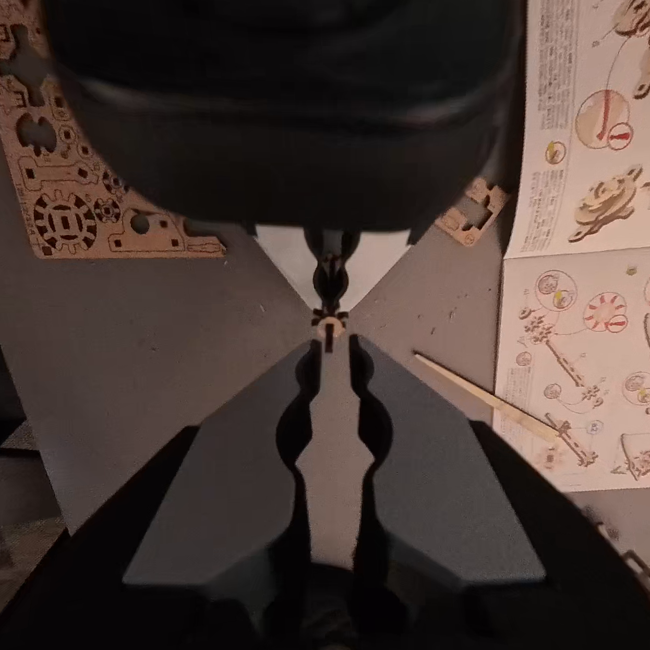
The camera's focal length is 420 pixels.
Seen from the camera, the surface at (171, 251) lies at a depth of 22.9 centimetres.
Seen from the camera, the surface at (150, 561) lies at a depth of 6.3 centimetres.
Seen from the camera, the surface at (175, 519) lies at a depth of 7.0 centimetres.
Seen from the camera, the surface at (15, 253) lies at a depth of 23.7 centimetres.
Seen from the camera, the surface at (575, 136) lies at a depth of 19.2 centimetres.
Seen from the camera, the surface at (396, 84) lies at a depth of 4.6 centimetres.
